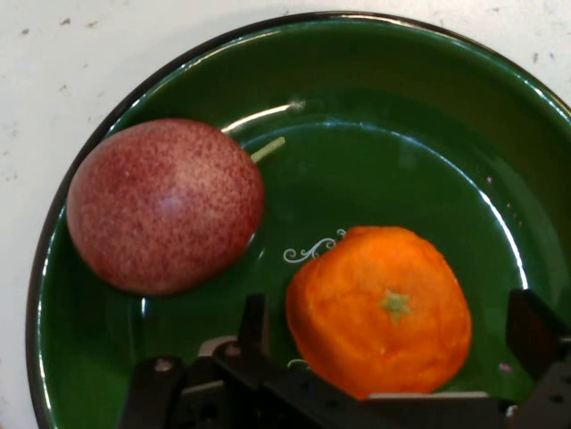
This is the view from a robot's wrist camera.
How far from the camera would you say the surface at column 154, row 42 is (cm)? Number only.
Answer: 24.4
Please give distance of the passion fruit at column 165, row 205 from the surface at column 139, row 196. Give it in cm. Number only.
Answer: 0.8
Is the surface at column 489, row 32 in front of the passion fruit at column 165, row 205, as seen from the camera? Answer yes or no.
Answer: No
